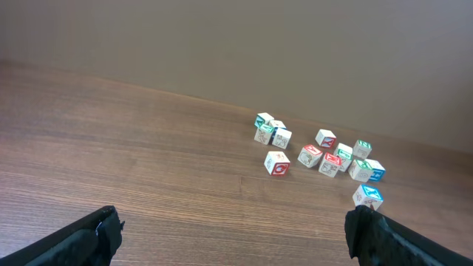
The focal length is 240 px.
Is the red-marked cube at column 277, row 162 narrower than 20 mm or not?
No
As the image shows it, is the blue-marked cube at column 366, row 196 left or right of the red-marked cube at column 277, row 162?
right
